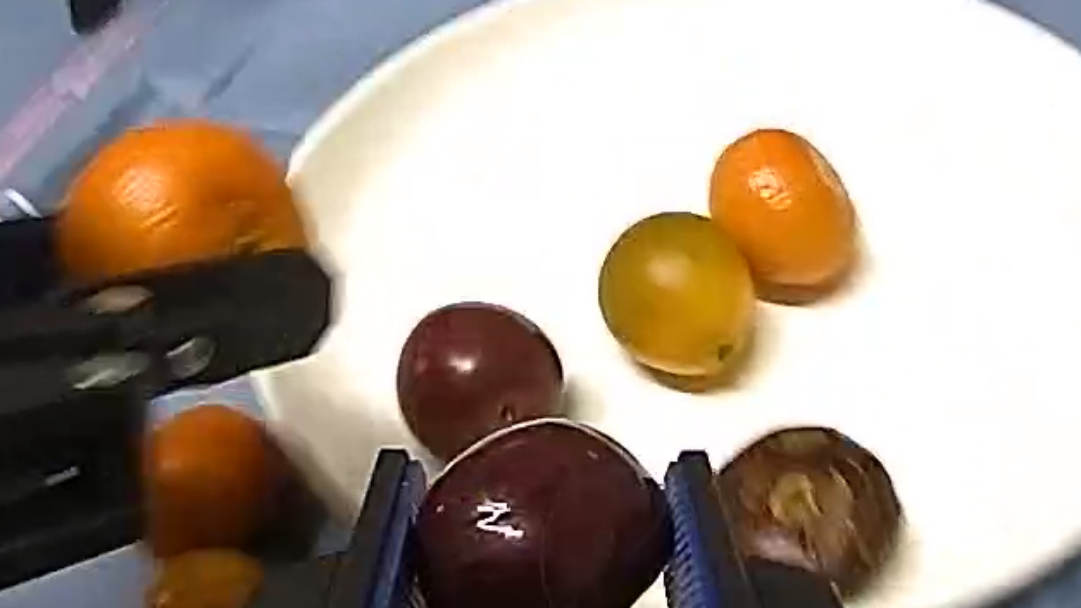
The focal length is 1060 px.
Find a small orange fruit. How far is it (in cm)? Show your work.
Position in the image: (781, 212)
Endpoints: (738, 138), (834, 290)
Apparent span = √((834 - 738)² + (290 - 138)²) = 180 px
Real span ≈ 4.7 cm
Depth = focal length × real span / apparent span = 1060 × 4.7 / 180 = 27.7 cm
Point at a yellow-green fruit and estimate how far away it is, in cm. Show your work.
Position in the image: (676, 295)
Endpoints: (677, 212), (677, 386)
Apparent span = 386 - 212 = 174 px
Real span ≈ 4.2 cm
Depth = focal length × real span / apparent span = 1060 × 4.2 / 174 = 25.6 cm
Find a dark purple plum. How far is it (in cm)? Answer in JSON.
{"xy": [538, 550], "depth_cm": 10.5}
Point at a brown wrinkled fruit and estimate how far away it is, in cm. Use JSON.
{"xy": [807, 505], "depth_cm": 20.1}
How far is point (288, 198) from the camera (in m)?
0.18
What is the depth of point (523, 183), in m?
0.33
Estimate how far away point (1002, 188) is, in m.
0.29
